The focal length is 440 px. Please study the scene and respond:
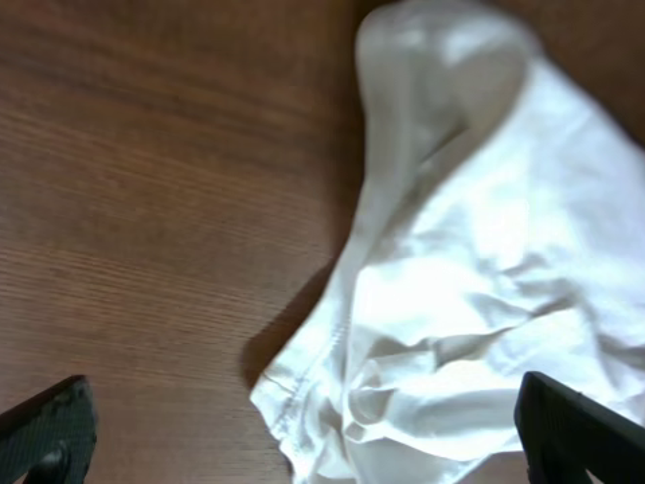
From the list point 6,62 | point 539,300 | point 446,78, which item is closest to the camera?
point 6,62

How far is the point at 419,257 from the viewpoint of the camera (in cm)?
18.8

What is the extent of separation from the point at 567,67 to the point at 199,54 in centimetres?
15.7

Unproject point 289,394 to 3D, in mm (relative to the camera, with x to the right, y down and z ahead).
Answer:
(-15, 71, 202)

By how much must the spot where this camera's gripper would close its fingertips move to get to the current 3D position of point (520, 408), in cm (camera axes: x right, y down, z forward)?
(4.7, 0.2, 0.1)

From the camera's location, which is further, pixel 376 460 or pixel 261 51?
pixel 376 460

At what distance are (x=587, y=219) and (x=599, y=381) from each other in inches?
3.94

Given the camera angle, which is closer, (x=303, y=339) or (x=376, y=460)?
(x=303, y=339)

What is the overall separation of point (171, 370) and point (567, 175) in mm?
193

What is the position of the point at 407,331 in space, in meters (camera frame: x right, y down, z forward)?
(0.039, 0.041, 0.202)

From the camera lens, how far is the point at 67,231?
0.154 meters

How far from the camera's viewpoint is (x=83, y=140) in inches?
5.75

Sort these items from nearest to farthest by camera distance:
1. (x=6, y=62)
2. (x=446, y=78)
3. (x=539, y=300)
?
1. (x=6, y=62)
2. (x=446, y=78)
3. (x=539, y=300)

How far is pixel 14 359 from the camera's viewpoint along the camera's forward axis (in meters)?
0.163

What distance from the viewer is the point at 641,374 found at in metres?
0.257

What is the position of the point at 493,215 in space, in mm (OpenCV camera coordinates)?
(75, -11, 193)

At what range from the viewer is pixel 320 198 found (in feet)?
0.588

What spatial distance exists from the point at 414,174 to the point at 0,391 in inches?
7.38

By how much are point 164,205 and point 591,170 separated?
0.185 meters

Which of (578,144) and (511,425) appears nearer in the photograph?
(578,144)

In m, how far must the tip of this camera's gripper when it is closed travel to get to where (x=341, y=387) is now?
0.118

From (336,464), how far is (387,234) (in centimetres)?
12.4

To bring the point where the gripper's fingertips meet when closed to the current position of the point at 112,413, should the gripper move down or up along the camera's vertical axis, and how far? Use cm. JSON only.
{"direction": "down", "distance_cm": 3.9}

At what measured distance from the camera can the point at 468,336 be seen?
0.696 ft

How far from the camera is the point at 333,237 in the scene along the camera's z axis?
187 mm

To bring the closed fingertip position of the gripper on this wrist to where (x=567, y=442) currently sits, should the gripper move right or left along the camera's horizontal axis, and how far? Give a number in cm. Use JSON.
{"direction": "right", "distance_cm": 4.8}

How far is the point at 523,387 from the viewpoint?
9.5 cm
